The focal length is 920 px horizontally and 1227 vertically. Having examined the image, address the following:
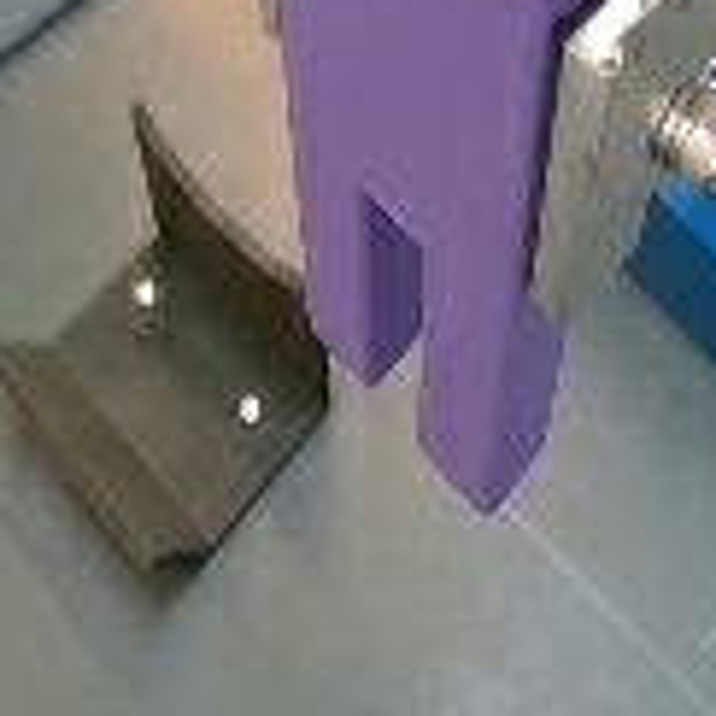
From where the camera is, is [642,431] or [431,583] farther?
[642,431]

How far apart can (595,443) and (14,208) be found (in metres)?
0.32

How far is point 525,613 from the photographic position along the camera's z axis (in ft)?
1.31

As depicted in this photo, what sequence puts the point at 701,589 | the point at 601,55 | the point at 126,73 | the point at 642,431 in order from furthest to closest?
the point at 126,73 → the point at 642,431 → the point at 701,589 → the point at 601,55

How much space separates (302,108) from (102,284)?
0.35 m

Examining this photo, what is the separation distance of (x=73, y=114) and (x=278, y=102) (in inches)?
4.64

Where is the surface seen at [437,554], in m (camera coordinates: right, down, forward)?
(0.036, 0.065, 0.410)

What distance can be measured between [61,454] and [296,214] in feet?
0.54

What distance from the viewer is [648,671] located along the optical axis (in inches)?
15.20

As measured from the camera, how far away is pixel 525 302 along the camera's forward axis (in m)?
0.14

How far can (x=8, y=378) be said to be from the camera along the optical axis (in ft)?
1.33

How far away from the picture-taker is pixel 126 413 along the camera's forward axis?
43.5cm

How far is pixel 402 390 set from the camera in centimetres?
44.6

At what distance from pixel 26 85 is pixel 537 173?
484mm

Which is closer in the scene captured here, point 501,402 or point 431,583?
point 501,402

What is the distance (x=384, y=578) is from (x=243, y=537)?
0.07m

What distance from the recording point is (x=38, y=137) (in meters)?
0.52

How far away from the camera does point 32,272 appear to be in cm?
48.0

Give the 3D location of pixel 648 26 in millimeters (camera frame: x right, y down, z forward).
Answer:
(31, -27, 96)

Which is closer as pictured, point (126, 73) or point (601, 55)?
point (601, 55)

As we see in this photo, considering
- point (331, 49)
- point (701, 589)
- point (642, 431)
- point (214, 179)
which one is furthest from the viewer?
point (214, 179)

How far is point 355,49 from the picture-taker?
13.1 cm

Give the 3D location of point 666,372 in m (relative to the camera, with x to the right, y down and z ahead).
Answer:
(0.153, 0.005, 0.448)
